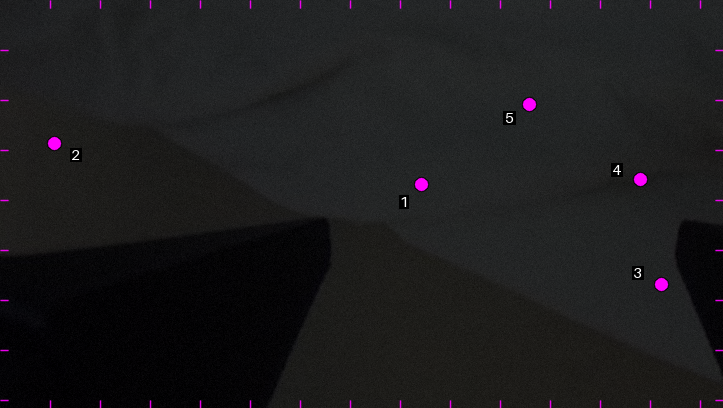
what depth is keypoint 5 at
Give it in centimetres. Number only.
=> 18.8
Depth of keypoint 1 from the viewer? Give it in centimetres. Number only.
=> 21.6
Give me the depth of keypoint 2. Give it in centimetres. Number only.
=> 43.1
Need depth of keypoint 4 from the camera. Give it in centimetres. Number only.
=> 16.9
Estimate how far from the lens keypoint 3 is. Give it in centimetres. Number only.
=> 16.8
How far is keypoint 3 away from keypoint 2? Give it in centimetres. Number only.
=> 45.5
